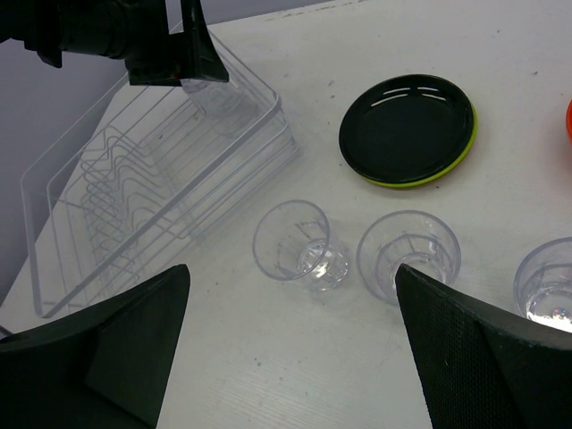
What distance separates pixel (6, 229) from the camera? ~703 millimeters
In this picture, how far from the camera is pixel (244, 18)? ~717 millimeters
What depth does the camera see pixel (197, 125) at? ~612 millimeters
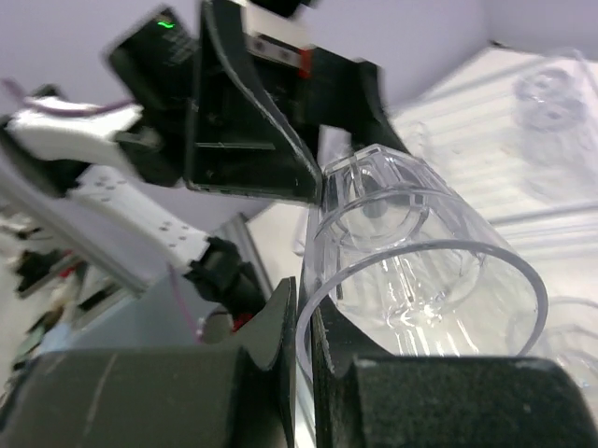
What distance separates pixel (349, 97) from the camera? ~257 millimeters
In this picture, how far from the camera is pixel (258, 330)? ~90 millimeters
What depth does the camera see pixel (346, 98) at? ~256 millimeters
